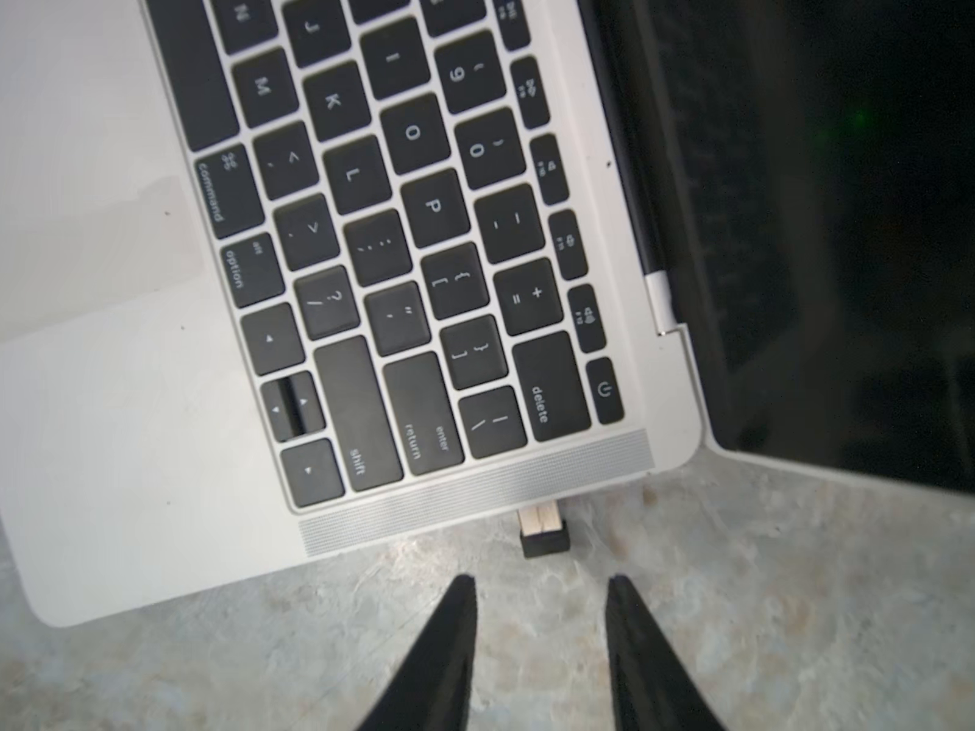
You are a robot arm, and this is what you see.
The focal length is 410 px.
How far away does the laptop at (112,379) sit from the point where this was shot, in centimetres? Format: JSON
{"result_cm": 12.2}

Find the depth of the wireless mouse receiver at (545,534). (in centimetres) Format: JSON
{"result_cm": 12.4}

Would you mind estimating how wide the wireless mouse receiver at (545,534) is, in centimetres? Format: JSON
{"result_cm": 1.4}

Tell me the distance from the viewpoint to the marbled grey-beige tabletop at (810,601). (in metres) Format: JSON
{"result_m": 0.125}

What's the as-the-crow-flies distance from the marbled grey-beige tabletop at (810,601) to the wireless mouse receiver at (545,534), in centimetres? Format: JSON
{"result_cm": 8.4}

